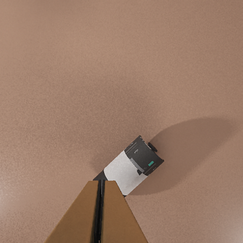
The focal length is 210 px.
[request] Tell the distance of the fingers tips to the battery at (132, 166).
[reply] Approximately 41mm
